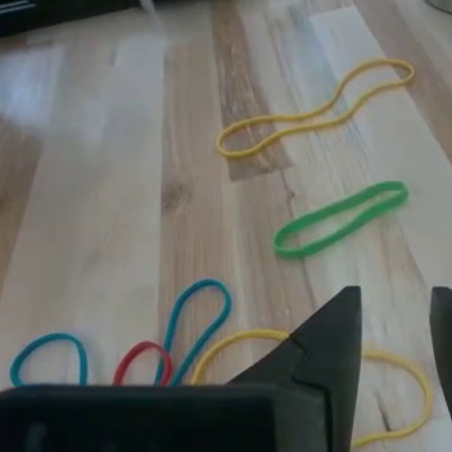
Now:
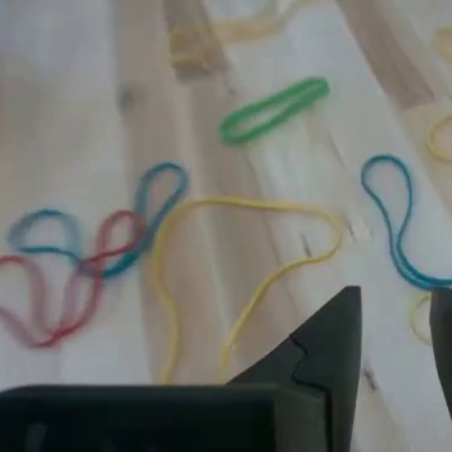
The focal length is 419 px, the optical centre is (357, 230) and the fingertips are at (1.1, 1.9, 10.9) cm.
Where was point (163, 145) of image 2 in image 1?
[207, 258]
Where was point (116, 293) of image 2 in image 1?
out of view
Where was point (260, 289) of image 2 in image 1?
out of view
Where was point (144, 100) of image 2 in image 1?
[190, 202]
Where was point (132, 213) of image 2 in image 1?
[161, 347]
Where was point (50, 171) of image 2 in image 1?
[74, 282]
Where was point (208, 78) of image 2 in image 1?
[265, 178]
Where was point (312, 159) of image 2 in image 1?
[388, 282]
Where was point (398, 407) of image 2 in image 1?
out of view
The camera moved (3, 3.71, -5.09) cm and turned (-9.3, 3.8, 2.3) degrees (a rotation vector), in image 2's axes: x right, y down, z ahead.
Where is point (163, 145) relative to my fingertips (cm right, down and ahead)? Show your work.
In image 1: (207, 258)
Lens distortion: small
With the camera's turn undone = (207, 258) rotated by (9.3, -3.8, -2.3) degrees = (175, 196)
Disparity in y = 196 - 145 = 51 px
Pixels from centre = 196 - 230 = -34 px
Depth = (focal length * move down - pixels from centre * move ahead) / disparity = (419 * 3.71 - (-34) * (-5.09)) / 51 = (1554.49 - 173.06) / 51 = 1381.43 / 51 = 27.1 cm
Right of the camera: about -12.7 cm
Down from the camera: about -5.5 cm
From the fingertips = (right, down, depth) - fingertips = (-12.7, -5.5, 27.1) - (1.1, 1.9, 10.9) = (-13.8, -7.4, 16.2) cm
Would closing now pinch that exact spot? no
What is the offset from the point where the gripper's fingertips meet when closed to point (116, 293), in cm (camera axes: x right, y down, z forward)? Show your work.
In image 1: out of view, so can't triangulate
Estimated depth: about 22.6 cm
Right of the camera: about -13.2 cm
Down from the camera: about 3.4 cm
From the fingertips = (right, down, depth) - fingertips = (-13.2, 3.4, 22.6) - (1.1, 1.9, 10.9) = (-14.3, 1.5, 11.7) cm
Would closing now pinch that exact spot? no
